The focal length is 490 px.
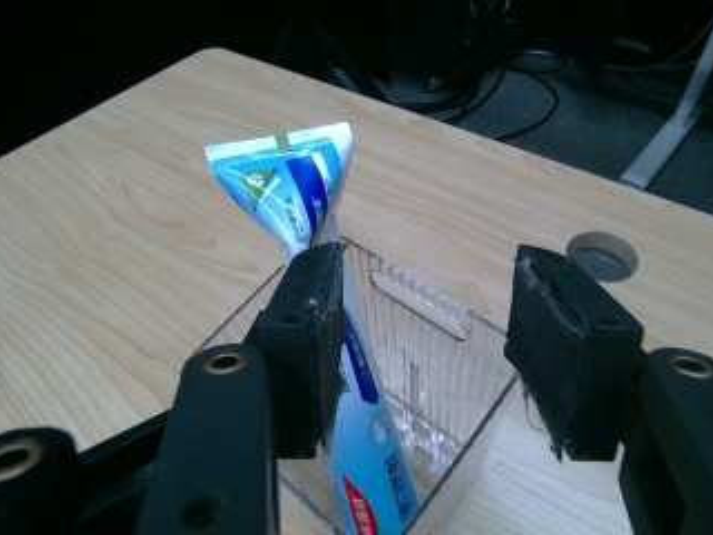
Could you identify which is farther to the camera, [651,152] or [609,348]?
[651,152]

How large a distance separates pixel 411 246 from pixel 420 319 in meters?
0.16

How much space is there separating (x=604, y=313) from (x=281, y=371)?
0.05 metres

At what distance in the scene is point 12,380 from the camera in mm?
337

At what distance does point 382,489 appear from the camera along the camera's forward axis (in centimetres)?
19.5

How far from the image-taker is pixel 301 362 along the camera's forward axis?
0.07m

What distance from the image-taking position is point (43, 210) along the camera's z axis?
1.490 ft

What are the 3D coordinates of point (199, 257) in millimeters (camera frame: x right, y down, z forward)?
(-123, -8, 389)

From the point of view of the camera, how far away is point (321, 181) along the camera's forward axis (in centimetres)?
19.0

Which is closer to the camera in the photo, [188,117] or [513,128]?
[188,117]

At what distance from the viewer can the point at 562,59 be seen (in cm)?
173.6

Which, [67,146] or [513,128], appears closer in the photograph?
[67,146]

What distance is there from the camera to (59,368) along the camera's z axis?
1.108 feet

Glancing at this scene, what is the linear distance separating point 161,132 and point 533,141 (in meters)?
1.21

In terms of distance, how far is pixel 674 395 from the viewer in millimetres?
60

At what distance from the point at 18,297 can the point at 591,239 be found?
440 mm

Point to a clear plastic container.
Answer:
(408,386)

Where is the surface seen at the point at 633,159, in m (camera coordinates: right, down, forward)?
(0.798, -0.311, 1.336)
